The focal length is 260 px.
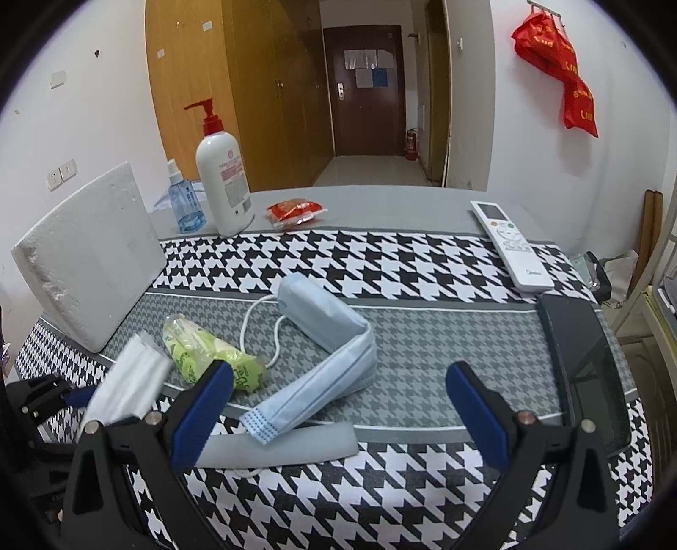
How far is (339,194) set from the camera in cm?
41.3

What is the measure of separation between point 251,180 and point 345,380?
4.929ft

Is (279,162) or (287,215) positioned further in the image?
(279,162)

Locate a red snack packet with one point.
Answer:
[296,212]

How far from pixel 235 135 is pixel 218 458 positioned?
1476 millimetres

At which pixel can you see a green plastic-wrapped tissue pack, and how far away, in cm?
(207, 351), 15.3 cm

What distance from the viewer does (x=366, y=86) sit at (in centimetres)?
270.3

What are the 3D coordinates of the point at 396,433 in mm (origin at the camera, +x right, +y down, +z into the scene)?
(36, 89, 140)

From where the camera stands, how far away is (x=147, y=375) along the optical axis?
160 mm

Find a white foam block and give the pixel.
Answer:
(89, 258)

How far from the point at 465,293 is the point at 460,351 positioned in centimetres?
6.7

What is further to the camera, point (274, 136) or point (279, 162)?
point (279, 162)

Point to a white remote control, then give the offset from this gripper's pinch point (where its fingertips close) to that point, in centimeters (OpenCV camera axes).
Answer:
[510,246], offset (19.0, -8.3, 11.2)

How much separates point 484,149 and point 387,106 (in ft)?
8.49

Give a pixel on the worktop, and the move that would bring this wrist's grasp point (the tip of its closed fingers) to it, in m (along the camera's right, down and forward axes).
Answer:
(381,262), offset (0.043, -0.062, 0.136)

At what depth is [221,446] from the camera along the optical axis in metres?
0.12

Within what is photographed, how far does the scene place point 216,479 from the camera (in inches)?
4.64

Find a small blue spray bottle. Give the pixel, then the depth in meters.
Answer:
(184, 203), 0.351 meters

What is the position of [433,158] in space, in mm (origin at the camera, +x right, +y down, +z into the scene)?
(982, -1344, 2315)

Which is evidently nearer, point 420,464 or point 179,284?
point 420,464

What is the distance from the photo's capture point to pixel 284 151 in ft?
5.82

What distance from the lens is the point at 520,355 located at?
165 mm

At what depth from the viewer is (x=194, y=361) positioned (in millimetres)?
152
